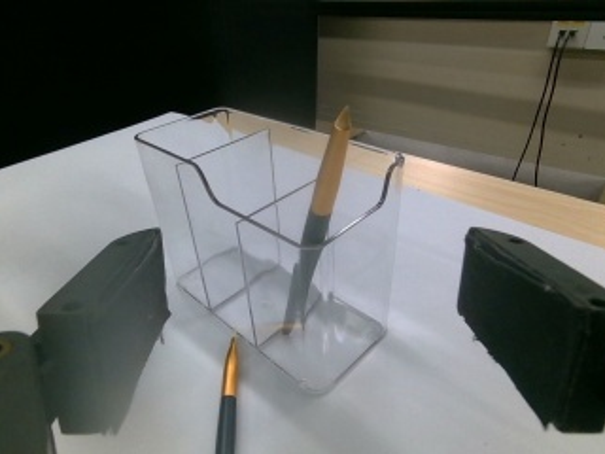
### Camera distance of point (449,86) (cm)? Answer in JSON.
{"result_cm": 137}

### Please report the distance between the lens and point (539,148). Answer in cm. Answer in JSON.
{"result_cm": 129}

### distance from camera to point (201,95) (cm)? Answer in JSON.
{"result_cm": 99}

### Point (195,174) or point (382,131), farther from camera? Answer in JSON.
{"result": "point (382,131)"}

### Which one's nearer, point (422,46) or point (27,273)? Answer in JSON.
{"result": "point (27,273)"}

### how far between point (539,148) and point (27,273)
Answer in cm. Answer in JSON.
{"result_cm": 139}

